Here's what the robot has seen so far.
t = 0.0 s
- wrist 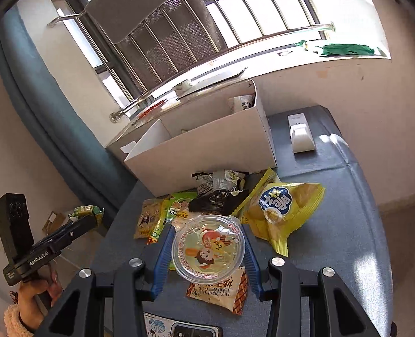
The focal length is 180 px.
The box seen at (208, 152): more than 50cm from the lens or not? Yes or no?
No.

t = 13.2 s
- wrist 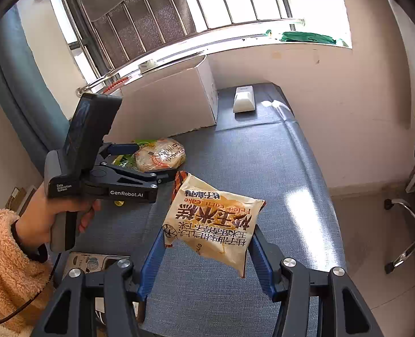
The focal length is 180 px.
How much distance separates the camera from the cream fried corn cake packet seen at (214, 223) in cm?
10.3

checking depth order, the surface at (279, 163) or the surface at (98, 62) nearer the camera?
surface at (279, 163)

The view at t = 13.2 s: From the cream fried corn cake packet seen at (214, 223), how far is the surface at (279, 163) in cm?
14.9

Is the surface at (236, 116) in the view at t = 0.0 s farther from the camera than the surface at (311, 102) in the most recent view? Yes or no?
No.

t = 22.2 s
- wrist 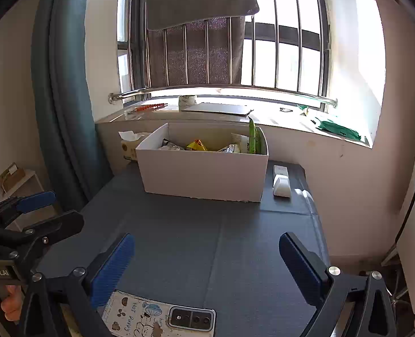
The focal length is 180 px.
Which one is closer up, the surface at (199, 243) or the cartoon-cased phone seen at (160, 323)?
cartoon-cased phone seen at (160, 323)

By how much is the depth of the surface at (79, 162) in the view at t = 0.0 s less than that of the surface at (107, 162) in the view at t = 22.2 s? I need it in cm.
13.4

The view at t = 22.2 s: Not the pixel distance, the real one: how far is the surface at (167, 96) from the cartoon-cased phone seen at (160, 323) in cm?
122.2

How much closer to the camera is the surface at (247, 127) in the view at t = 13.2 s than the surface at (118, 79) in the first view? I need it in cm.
64.1

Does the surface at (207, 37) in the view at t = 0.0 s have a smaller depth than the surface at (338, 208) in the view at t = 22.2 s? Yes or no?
No.

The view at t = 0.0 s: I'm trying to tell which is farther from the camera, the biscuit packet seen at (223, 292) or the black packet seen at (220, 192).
black packet

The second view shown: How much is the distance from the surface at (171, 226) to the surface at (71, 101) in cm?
100.5

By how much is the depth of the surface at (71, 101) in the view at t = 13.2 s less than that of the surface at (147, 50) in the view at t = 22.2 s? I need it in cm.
19.3

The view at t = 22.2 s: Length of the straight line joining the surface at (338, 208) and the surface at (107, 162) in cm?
109.4

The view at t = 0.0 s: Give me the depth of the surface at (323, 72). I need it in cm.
33.4

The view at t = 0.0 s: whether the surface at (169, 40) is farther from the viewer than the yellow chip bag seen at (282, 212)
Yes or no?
Yes.

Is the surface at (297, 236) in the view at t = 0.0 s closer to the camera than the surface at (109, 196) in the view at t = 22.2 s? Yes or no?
Yes.

